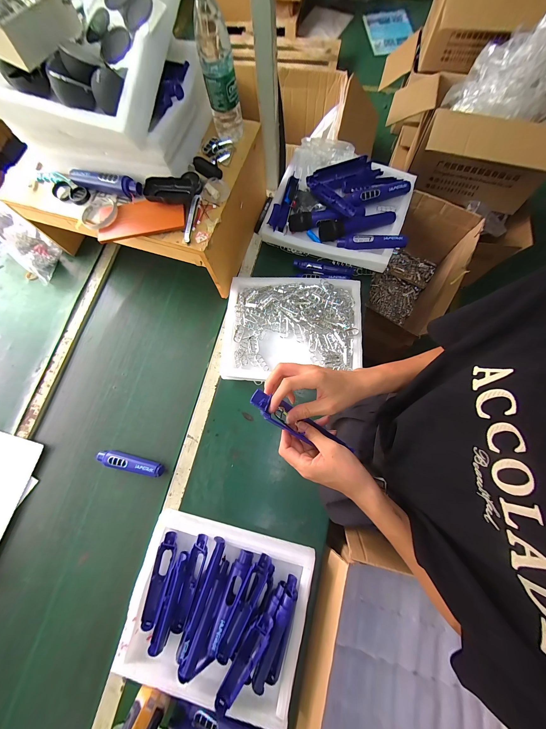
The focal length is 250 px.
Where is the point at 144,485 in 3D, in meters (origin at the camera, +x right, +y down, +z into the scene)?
(-0.327, 0.306, 0.622)

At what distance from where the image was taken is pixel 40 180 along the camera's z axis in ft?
1.980

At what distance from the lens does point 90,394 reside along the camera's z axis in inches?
26.48

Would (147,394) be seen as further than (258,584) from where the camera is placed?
Yes

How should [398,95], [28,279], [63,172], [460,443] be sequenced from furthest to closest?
[398,95] > [28,279] > [63,172] > [460,443]

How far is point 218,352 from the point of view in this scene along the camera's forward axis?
679 millimetres

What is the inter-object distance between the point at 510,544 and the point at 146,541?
26.91 inches

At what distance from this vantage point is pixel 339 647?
20.58 inches

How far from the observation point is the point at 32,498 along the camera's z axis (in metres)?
0.615

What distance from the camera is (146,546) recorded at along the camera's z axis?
0.582m

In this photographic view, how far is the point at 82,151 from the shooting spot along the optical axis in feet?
1.729

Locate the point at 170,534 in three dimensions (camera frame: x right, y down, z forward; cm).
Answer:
(-22.9, 37.7, 54.4)

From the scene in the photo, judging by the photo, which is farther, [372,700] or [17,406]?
[17,406]

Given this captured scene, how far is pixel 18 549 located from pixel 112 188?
0.887 metres

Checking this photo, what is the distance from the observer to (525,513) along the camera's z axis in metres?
0.203

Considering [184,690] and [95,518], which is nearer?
[184,690]

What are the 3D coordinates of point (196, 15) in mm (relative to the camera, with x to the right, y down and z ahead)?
(-133, -610, 431)

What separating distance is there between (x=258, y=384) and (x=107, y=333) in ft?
1.552

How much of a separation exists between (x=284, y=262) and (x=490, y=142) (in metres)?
0.925

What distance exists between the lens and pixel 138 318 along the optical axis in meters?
0.721

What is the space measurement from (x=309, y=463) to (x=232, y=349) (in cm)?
38.9

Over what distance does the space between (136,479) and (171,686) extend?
0.392m

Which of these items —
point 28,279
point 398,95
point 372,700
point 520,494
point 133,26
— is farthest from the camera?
point 398,95
